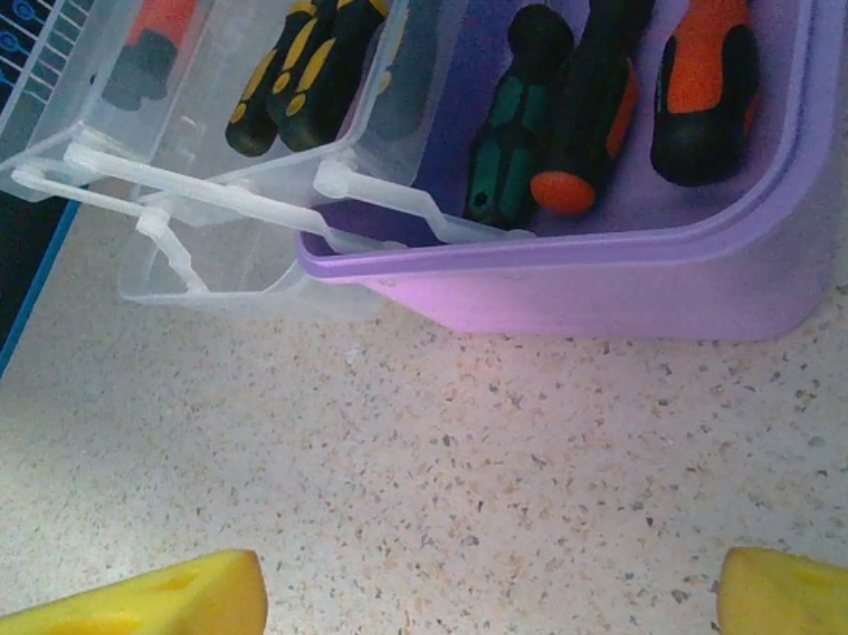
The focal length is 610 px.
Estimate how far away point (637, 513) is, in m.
0.176
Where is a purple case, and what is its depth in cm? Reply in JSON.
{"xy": [729, 260], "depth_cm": 11.7}
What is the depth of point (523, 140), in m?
0.219
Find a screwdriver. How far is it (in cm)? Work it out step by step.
Location: (707, 78)
Opposite edges: (659, 77), (758, 85)
Size in pixels = √((758 - 659)² + (85 - 77)²) = 99 px
Real size ≈ 3.0 cm
Depth = focal length · real size / size in pixels = 610 · 3.0 / 99 = 18.5 cm
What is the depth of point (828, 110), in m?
0.111
